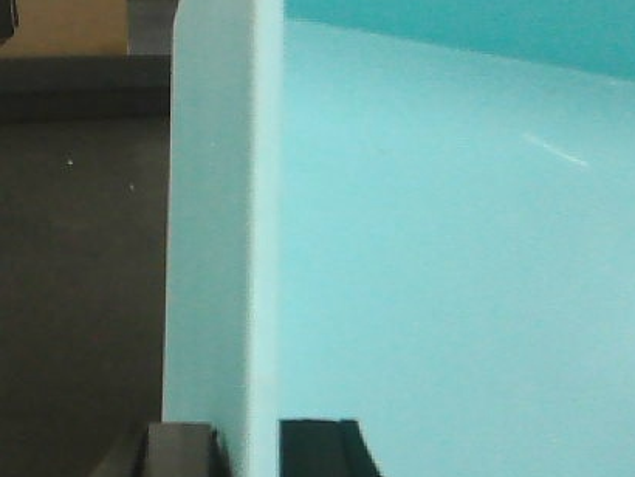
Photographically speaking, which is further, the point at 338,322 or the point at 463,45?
the point at 463,45

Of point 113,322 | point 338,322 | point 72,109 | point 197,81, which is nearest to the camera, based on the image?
point 197,81

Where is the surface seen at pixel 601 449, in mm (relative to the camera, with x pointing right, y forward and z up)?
(83, 236, -62)

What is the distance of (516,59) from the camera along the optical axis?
263 mm

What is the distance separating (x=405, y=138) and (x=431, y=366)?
7.0 centimetres

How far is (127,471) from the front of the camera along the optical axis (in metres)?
0.095

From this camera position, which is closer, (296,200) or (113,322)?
(296,200)

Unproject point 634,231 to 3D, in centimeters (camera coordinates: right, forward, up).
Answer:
(10.1, 26.2, 0.2)

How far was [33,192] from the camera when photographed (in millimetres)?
755

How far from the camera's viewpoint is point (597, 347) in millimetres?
245

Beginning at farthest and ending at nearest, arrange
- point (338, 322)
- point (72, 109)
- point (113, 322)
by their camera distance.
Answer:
point (72, 109)
point (113, 322)
point (338, 322)

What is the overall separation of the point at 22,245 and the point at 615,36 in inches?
22.82

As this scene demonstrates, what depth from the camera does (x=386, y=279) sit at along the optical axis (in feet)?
0.754

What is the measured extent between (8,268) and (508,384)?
1.801 ft

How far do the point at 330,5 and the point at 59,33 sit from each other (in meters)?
0.582

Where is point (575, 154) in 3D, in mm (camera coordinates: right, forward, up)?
(82, 260, 27)

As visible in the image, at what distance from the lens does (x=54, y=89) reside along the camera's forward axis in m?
0.767

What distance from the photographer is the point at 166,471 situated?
9.6 centimetres

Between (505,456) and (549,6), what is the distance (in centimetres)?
13.6

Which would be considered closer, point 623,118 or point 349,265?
point 349,265

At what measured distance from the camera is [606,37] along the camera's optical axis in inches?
10.26

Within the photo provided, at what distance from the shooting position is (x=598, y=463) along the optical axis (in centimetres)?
23.5

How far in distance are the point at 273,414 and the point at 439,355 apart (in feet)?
0.475
